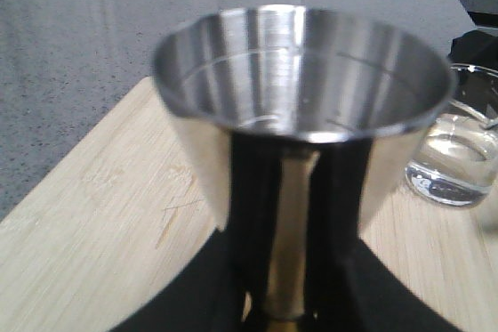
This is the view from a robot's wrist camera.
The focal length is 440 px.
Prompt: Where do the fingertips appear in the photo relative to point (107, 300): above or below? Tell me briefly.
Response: In the photo, the fingertips are above point (107, 300).

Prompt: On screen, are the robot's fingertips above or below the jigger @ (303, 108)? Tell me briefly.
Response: The robot's fingertips appear below the jigger @ (303, 108) in the frame.

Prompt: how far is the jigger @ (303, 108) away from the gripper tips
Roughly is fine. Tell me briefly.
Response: Straight-line range from the fingertips to the jigger @ (303, 108): 4 cm.

